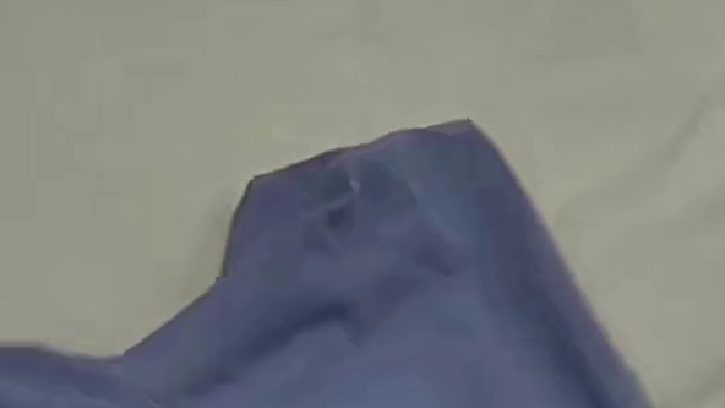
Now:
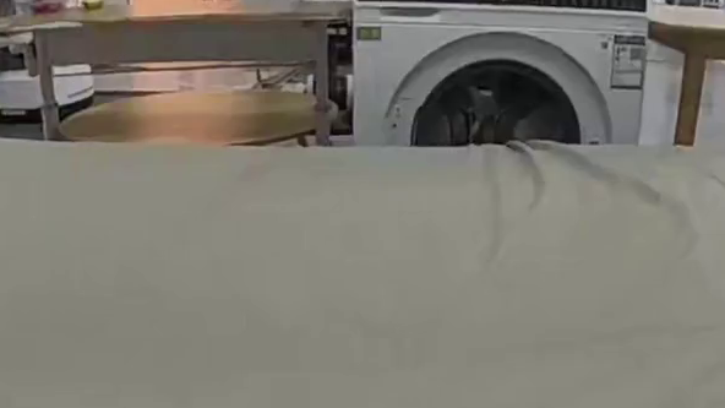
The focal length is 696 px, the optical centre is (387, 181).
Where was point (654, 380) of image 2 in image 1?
[561, 187]
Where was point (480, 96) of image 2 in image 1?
out of view
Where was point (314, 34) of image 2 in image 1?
out of view
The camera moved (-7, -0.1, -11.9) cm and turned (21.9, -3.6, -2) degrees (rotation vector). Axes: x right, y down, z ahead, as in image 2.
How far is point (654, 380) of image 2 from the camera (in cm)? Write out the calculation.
Match in image 1: (561, 187)
Lens distortion: too large to triangulate
Depth by eye ≈ 41.2 cm
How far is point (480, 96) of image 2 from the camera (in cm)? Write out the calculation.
Match in image 1: out of view, so can't triangulate
Depth by eye ≈ 138.5 cm
